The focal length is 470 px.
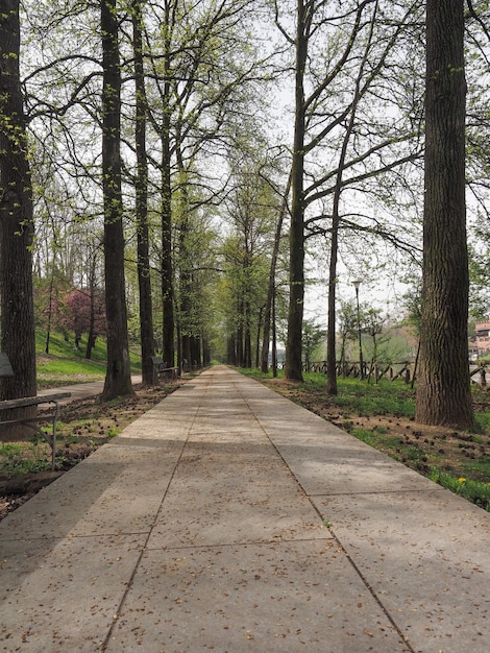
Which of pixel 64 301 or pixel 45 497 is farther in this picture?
pixel 64 301

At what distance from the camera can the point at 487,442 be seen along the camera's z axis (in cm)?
655

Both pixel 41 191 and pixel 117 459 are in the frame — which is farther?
pixel 41 191

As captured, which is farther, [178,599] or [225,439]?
[225,439]

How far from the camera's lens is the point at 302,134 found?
17.5 m

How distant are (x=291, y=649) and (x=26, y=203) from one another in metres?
7.61

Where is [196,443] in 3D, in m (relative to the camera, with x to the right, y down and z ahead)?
(-0.69, 1.68, 6.70)

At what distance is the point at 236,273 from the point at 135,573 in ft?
79.0

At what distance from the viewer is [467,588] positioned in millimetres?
2512

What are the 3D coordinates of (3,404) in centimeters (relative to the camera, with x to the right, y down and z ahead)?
(-269, 87, 521)

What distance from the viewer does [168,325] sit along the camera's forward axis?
22.1 meters

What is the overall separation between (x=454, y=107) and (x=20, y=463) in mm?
8320

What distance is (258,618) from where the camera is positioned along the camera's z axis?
2.27m

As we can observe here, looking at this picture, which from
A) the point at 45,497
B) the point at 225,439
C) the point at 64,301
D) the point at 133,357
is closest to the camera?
the point at 45,497

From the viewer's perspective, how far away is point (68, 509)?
4004 millimetres

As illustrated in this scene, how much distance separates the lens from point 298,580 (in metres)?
2.64

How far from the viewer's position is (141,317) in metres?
18.0

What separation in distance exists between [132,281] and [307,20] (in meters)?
18.3

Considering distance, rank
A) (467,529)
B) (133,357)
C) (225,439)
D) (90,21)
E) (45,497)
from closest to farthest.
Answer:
(467,529)
(45,497)
(225,439)
(90,21)
(133,357)

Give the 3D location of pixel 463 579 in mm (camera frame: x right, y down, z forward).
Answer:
(1224, 1416, 2617)

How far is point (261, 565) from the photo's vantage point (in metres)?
2.83

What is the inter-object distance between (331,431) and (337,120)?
468 inches

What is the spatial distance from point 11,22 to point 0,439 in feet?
22.5
